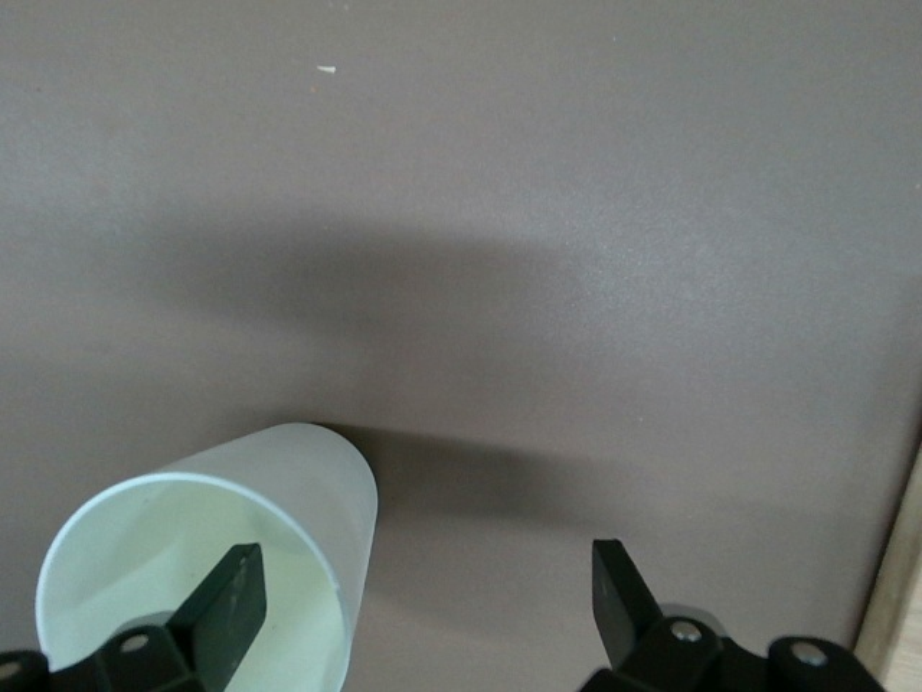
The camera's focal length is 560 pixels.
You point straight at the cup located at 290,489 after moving 3.4 centimetres left and 2.6 centimetres up.
